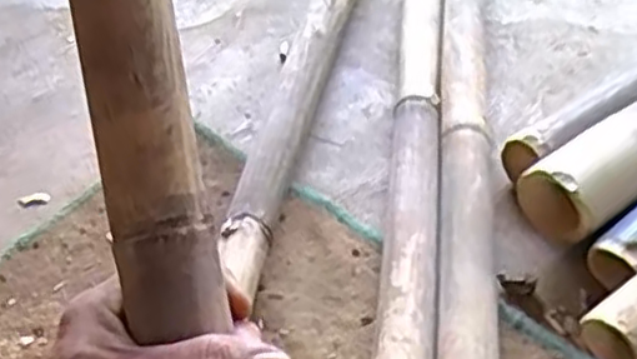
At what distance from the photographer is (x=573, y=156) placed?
72.8cm

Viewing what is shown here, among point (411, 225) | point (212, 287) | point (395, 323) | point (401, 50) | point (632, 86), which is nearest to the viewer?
point (212, 287)

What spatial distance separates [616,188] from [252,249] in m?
0.30

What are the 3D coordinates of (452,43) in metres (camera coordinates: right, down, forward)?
(0.139, -0.143, 0.915)

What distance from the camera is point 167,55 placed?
36.8cm

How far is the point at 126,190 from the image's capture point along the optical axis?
356 mm

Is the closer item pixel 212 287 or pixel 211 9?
pixel 212 287

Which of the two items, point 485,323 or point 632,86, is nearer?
point 485,323

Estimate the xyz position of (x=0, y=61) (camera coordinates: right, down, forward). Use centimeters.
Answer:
(-38.7, -14.4, 98.6)

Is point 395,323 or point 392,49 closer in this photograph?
point 395,323

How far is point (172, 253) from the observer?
1.148 feet

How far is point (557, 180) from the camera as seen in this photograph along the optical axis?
0.71 metres

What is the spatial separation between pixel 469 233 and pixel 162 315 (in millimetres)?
421

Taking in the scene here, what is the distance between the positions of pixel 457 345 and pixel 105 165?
369 millimetres

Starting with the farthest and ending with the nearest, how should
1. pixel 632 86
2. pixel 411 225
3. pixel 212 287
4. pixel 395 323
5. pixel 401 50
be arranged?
pixel 401 50 → pixel 632 86 → pixel 411 225 → pixel 395 323 → pixel 212 287

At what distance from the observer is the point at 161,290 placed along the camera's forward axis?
1.144ft

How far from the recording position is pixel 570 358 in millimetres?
691

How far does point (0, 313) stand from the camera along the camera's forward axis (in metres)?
0.72

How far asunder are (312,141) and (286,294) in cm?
19.1

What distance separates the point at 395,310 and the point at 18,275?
0.35m

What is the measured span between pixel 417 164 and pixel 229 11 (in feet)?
1.27

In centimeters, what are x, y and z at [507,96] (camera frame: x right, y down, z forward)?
(19.2, -8.5, 90.5)

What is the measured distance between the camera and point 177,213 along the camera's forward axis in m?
0.35
